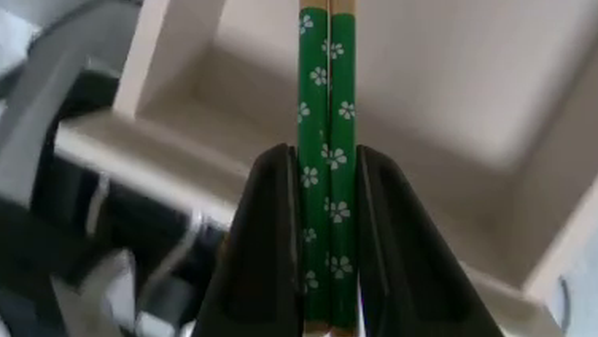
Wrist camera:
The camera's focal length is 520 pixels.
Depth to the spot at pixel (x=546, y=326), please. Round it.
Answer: 37 centimeters
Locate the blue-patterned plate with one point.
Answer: I can't tell, because I don't see any blue-patterned plate.
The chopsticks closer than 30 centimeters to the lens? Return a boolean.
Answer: true
